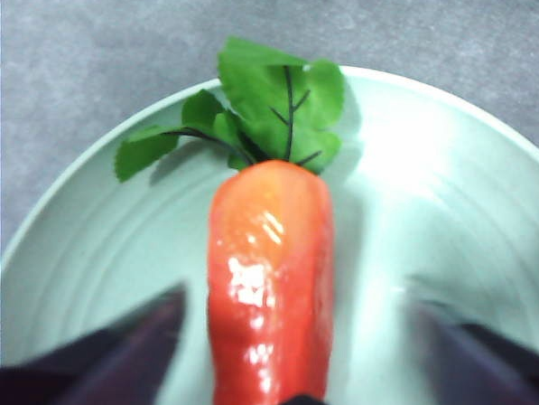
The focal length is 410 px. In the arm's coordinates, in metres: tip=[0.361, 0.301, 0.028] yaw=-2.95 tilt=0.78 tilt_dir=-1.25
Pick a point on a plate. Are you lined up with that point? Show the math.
Plate: pixel (454, 212)
Spot straight below the gripper: (295, 290)
Offset right in the picture ≈ 0.055 m
Offset up in the picture ≈ 0.027 m
Picture right, in the arm's axes = (cos(yaw), sin(yaw)) = (cos(-2.95), sin(-2.95)) = (-0.982, -0.190)
Picture up, in the arm's axes = (-sin(yaw), cos(yaw)) = (0.190, -0.982)
Move = offset right × picture right + offset up × picture up = 0.055 × (-0.982, -0.190) + 0.027 × (0.190, -0.982) = (-0.049, -0.037) m
Goal = tip + move = (0.361, 0.301) + (-0.049, -0.037) = (0.312, 0.264) m
Distance to move = √((-0.049)² + (-0.037)²) = 0.061 m
Lined up (within 0.02 m)? 0.061 ≥ 0.02, so no
